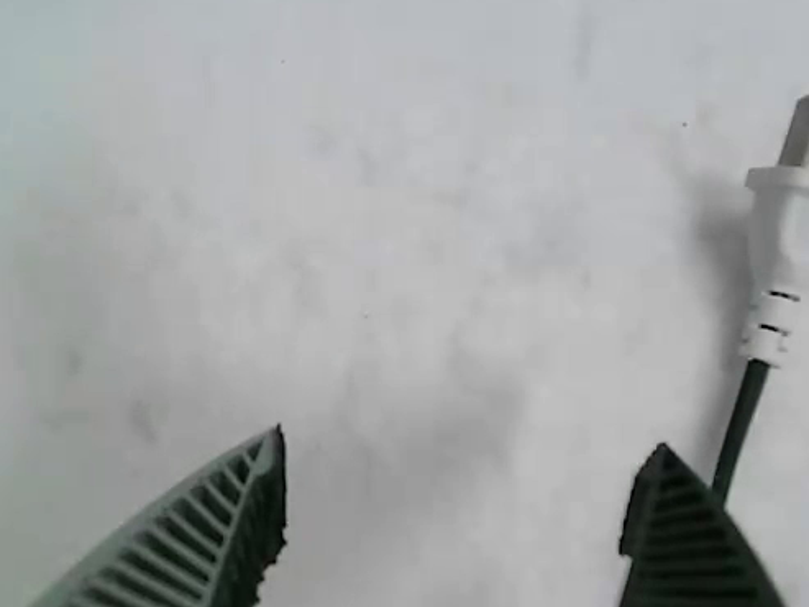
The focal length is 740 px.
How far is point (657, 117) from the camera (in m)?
0.173
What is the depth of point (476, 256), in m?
0.174
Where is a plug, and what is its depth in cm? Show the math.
Pixel: (804, 207)
Edges: (795, 326), (802, 98)
Apparent span = √((802 - 795)² + (326 - 98)²) = 228 px
Physical span ≈ 5.0 cm
Depth = focal length × physical span / apparent span = 740 × 5.0 / 228 = 16.2 cm
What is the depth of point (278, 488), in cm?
11.4
